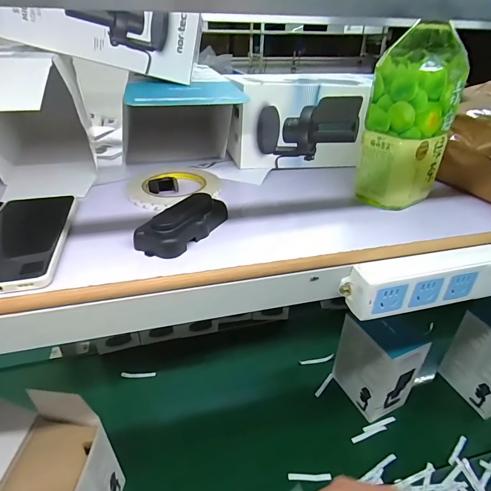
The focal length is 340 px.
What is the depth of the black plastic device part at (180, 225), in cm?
34.9
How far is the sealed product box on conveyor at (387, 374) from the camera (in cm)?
83.7
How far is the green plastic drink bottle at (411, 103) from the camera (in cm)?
38.5
